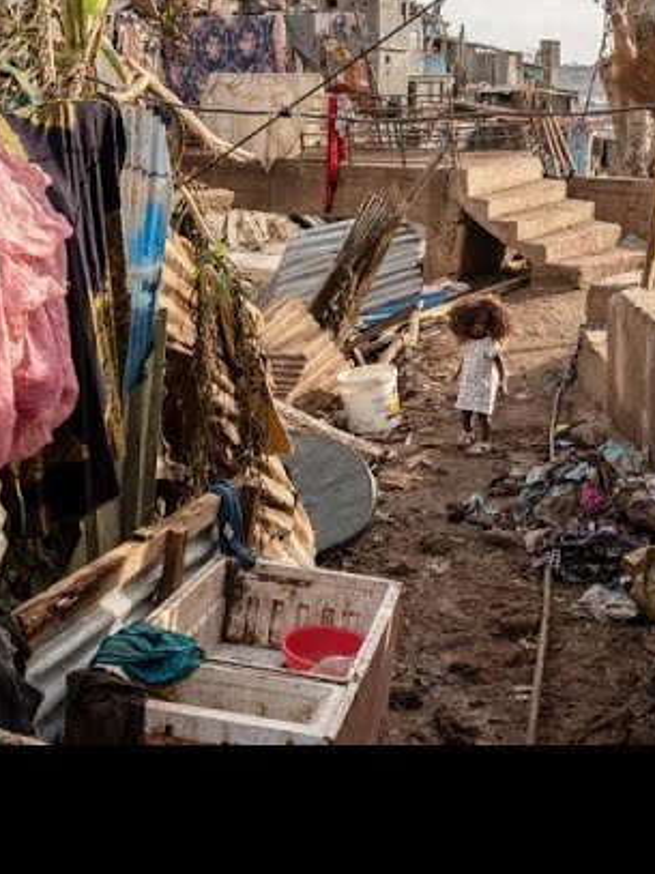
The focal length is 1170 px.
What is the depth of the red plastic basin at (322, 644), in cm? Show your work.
Edges: (283, 655), (360, 634)
Physical span ≈ 31.3 cm
Span in the image = √((360 - 283)² + (655 - 634)²) = 80 px
Distance from the camera = focal length · physical span / span in the image = 1170 · 31.3 / 80 = 457.8 cm
